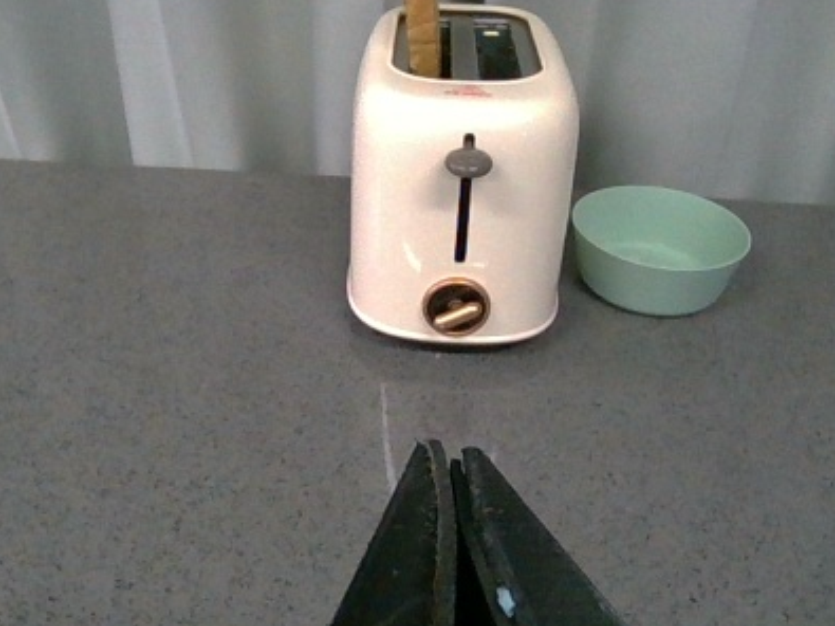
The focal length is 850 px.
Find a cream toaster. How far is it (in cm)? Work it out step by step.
Pixel: (464, 153)
Endpoints: (351, 171), (571, 180)
Apparent size = √((571 − 351)² + (180 − 171)²) = 220 px
Physical size ≈ 12.3 cm
Distance = focal length × physical size ÷ apparent size = 850 × 12.3 ÷ 220 = 47.5 cm
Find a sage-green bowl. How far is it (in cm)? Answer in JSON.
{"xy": [647, 242], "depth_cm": 64.3}
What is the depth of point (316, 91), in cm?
71.6
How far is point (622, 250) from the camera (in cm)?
64.3
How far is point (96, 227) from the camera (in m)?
0.677
